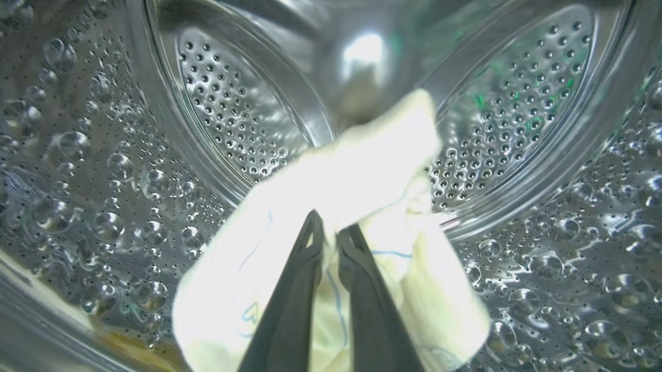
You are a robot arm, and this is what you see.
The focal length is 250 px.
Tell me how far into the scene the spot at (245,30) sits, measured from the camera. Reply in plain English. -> The depth is 25.3 cm.
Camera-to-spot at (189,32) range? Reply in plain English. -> Estimated at 25.5 cm.
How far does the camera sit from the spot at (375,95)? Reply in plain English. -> About 28.5 cm from the camera.
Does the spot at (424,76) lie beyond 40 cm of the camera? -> no
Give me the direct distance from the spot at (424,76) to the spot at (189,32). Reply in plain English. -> Straight line: 25.3 cm.
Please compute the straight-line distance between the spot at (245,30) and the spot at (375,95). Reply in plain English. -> 15.1 cm or so.
